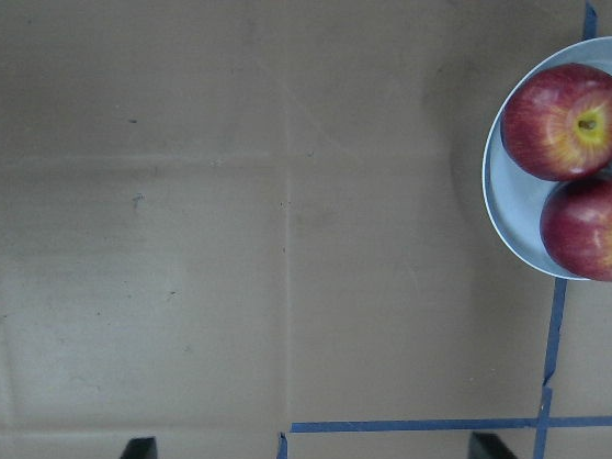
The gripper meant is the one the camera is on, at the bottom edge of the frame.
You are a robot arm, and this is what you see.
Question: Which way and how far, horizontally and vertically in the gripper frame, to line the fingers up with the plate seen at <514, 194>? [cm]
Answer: It's 18.2 cm right and 9.0 cm up in the gripper's frame.

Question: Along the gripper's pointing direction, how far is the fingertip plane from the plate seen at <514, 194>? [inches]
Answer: About 10.0 in, forward only.

